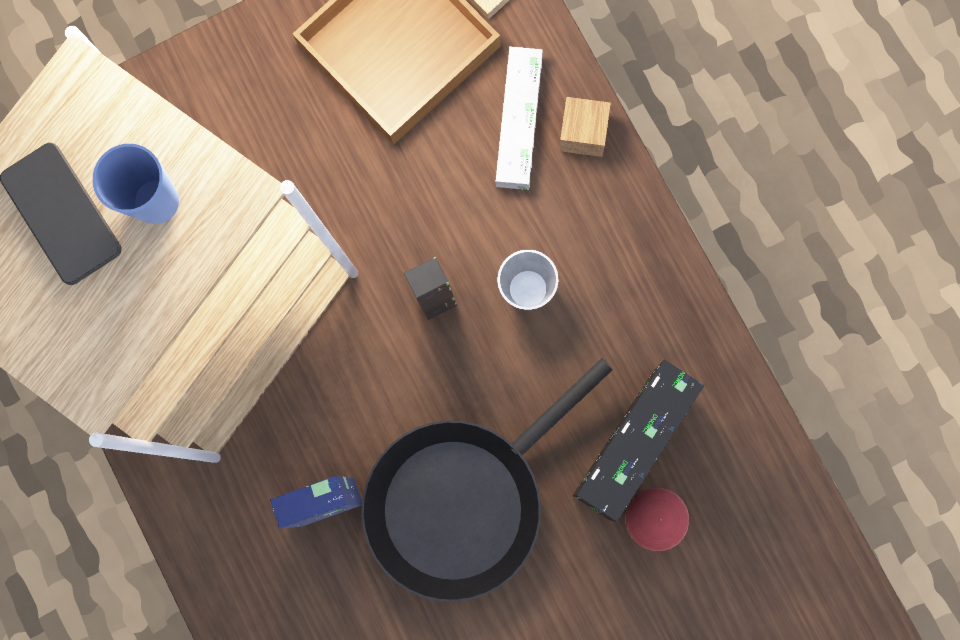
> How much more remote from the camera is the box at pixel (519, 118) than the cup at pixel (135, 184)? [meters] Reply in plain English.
About 0.51 m further away.
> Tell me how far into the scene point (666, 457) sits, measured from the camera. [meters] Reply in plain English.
Somewhere near 1.85 m.
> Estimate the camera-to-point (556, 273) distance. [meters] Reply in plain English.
It's about 1.81 m away.
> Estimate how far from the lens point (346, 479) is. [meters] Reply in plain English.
I'd estimate 1.78 m.
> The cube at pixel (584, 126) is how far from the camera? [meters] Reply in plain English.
Roughly 1.86 m.
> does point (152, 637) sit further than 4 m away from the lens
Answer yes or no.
No.
